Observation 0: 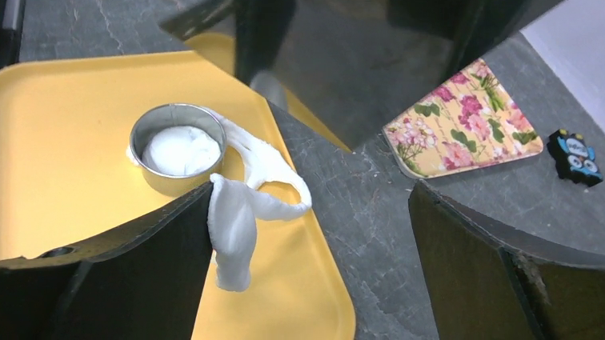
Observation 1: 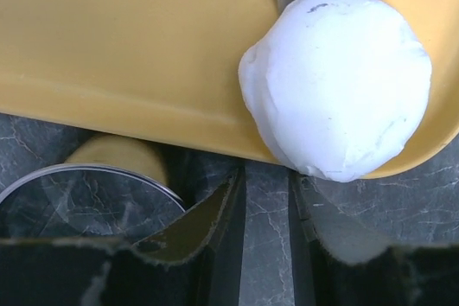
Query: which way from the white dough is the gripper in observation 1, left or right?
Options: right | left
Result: left
